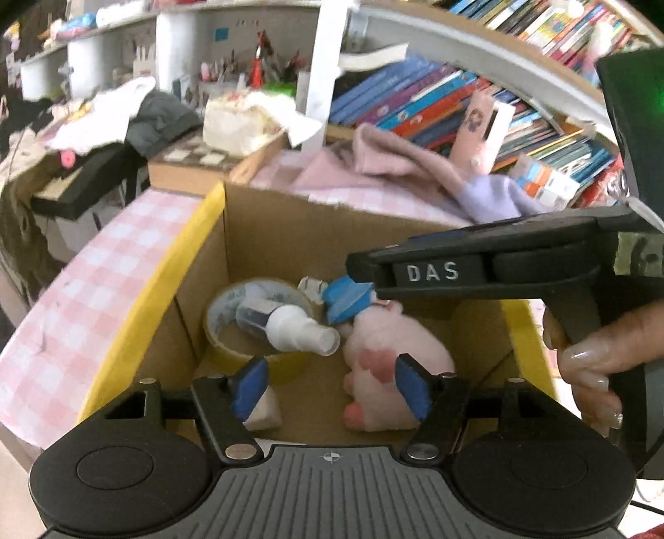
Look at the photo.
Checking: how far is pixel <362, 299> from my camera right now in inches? Estimated at 9.2 inches.
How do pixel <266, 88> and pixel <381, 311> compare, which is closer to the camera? Pixel <381, 311>, I think.
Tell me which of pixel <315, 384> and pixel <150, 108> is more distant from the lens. pixel <150, 108>
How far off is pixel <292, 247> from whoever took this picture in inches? It's about 10.0 inches away.
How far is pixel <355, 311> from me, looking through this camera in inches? Depth: 9.3 inches.
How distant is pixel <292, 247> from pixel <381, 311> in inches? They're about 3.5 inches apart.
